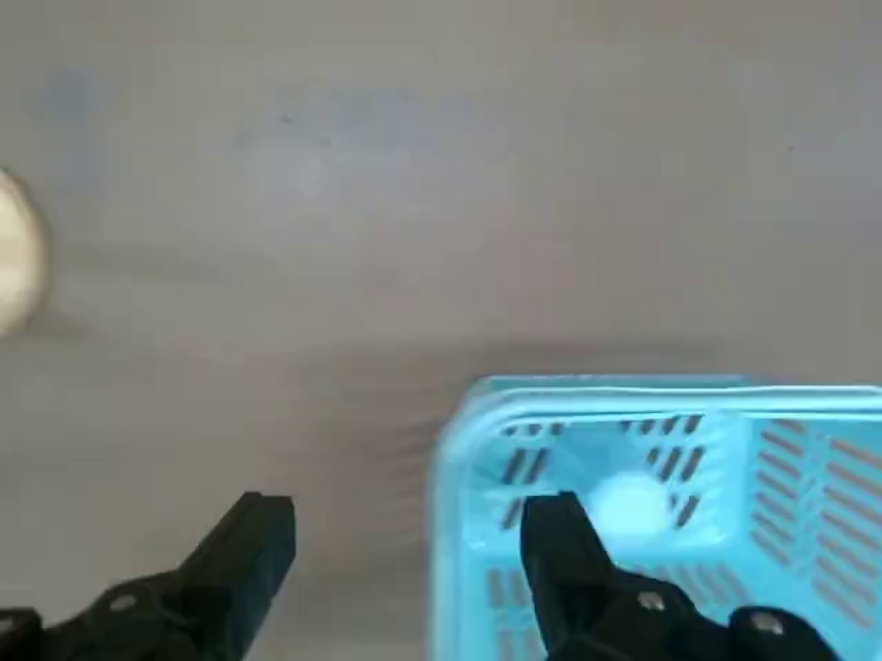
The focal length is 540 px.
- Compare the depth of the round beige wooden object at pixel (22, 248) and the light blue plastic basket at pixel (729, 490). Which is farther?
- the light blue plastic basket
